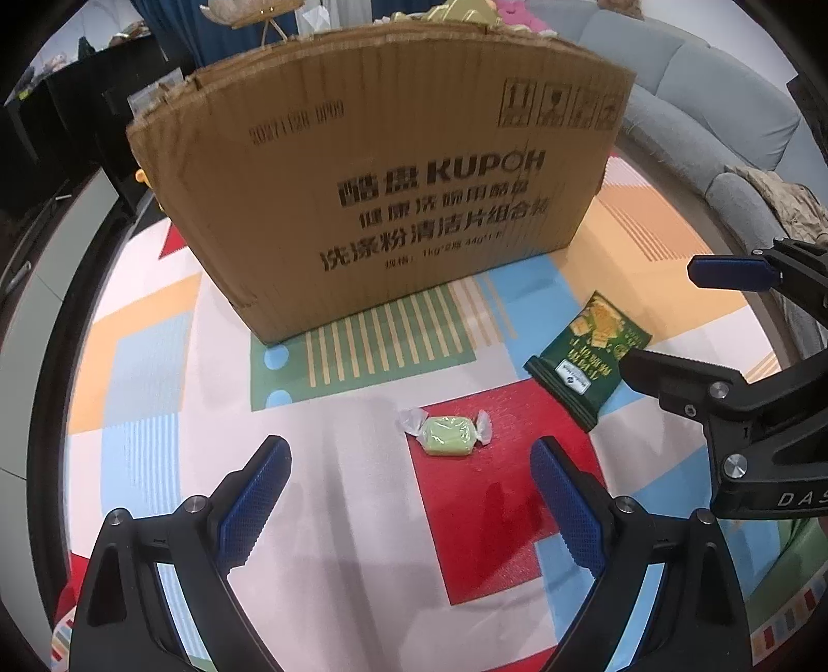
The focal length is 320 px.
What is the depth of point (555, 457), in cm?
9.4
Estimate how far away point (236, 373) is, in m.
0.180
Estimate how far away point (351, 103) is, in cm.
8.1
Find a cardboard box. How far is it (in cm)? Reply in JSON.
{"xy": [337, 173], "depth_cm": 10.5}
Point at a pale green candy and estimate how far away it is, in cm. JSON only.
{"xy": [444, 434], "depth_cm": 14.8}
